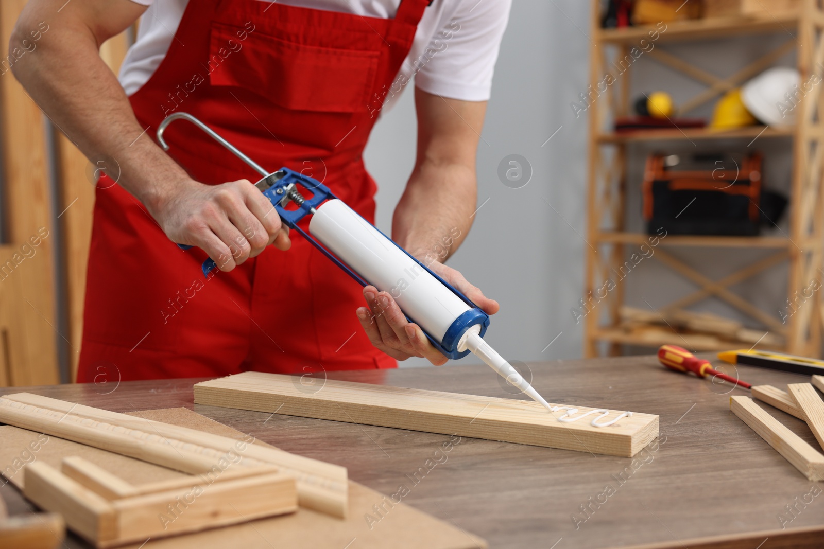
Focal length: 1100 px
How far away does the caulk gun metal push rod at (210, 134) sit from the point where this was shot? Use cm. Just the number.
122.9
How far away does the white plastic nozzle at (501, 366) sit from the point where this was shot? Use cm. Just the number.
104.4
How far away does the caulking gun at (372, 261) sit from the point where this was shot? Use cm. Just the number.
108.4
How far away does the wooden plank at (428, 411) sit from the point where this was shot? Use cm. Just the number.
101.1
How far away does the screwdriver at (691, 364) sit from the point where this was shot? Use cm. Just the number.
123.5
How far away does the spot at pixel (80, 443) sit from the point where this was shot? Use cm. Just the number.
94.4
